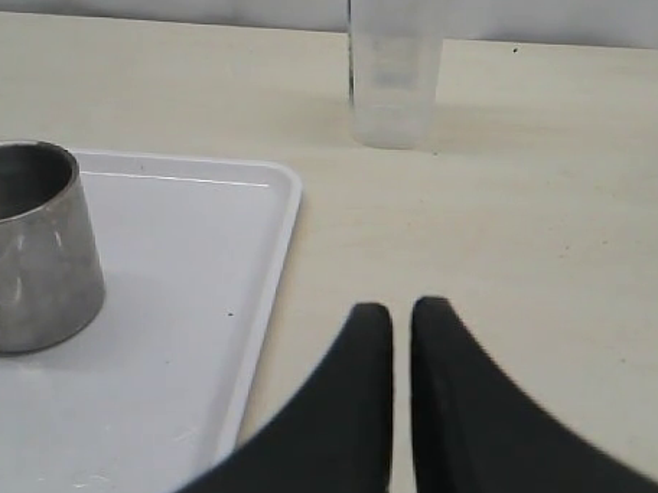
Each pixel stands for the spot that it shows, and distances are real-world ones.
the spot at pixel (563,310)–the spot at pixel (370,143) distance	20.0 centimeters
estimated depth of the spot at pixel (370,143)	52.9 centimeters
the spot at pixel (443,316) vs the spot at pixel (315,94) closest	the spot at pixel (443,316)
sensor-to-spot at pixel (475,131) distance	55.2 centimeters
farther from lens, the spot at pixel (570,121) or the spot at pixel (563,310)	the spot at pixel (570,121)
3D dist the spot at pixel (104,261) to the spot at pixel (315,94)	24.9 centimeters
